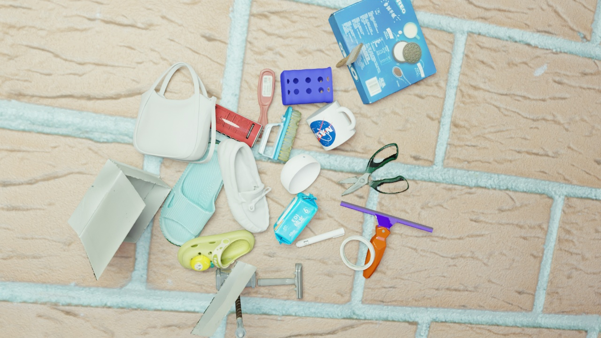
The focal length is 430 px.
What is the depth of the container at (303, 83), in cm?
104.1
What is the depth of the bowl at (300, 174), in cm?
106.2
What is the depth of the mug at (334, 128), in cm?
104.8
